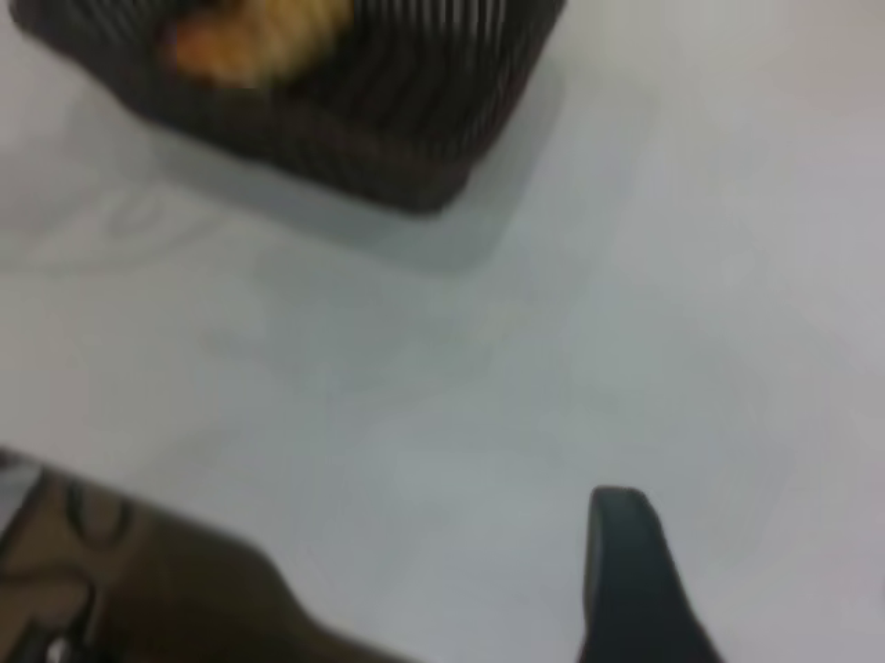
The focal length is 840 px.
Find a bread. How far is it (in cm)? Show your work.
Pixel: (256, 33)
Edges: (165, 44), (332, 44)
Apparent span = 332 - 165 = 167 px
Actual span: about 10.7 cm
Distance = focal length * actual span / apparent span = 840 * 10.7 / 167 = 53.8 cm
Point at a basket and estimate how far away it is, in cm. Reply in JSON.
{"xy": [415, 152], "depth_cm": 42.9}
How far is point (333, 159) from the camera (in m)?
0.471
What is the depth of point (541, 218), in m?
0.530
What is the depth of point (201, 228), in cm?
52.9
